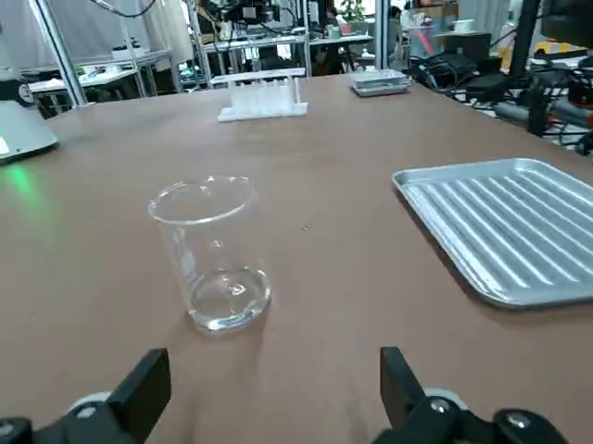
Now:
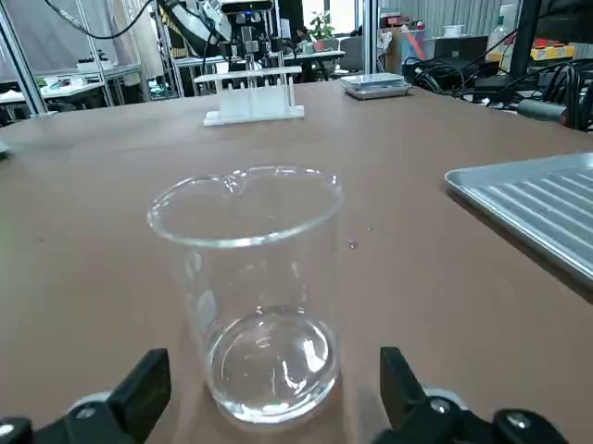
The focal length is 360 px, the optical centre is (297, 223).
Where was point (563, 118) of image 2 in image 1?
[527, 123]
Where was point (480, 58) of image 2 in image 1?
[482, 56]
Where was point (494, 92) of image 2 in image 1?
[482, 93]
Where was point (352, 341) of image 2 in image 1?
[283, 289]
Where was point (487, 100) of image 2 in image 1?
[475, 100]
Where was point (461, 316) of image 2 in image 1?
[359, 277]
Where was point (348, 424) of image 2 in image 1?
[265, 331]
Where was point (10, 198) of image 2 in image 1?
[62, 183]
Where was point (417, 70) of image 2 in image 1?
[421, 67]
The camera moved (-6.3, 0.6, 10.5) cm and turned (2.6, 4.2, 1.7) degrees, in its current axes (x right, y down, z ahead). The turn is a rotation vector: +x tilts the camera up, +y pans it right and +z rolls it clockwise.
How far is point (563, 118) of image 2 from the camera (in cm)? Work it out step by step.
In image 1: (527, 123)
Lens distortion: small
With the camera's turn undone = (527, 123) rotated by (-2.6, -4.2, -1.7) degrees = (486, 138)
Disparity in x = 486 − 563 = -77 px
Pixels from centre = 486 − 297 = 189 px
Depth = (focal length × move right − pixels from centre × move ahead) ÷ disparity = (360 × (-6.3) − 189 × 10.5) ÷ (-77) = (-2268 − 1984.5) ÷ (-77) = -4252.5 ÷ (-77) = 55.2 cm
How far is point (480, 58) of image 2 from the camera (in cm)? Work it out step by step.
In image 1: (482, 56)
Lens distortion: small
With the camera's turn undone = (482, 56) rotated by (-2.6, -4.2, -1.7) degrees = (442, 76)
Disparity in x = 442 − 480 = -38 px
Pixels from centre = 442 − 297 = 145 px
Depth = (focal length × move right − pixels from centre × move ahead) ÷ disparity = (360 × (-6.3) − 145 × 10.5) ÷ (-38) = (-2268 − 1522.5) ÷ (-38) = -3790.5 ÷ (-38) = 99.8 cm
